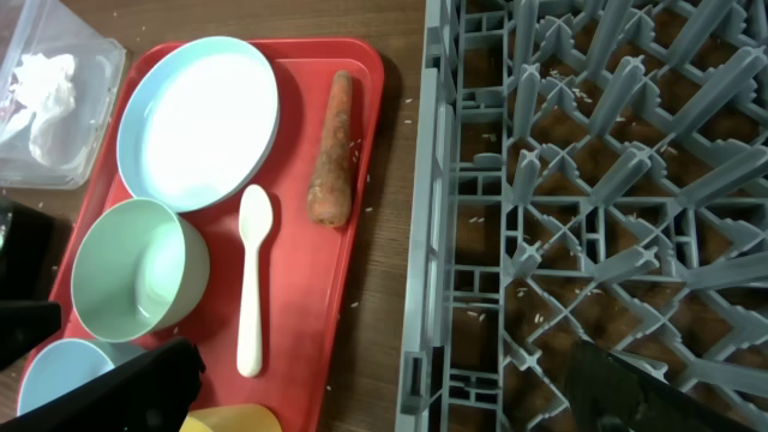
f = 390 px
Operator: left/right distance from the fingertips to the plate near (198, 126)
Robot: left by 18.6 cm
Operator: Camera distance of the plate near (198, 126)?
Robot: 39.2 cm
Operator: how much do we shift the wrist sideways to center the fingers on the green bowl near (142, 264)
Robot: left by 22.9 cm
Operator: Depth reading at the green bowl near (142, 264)?
Robot: 37.0 cm
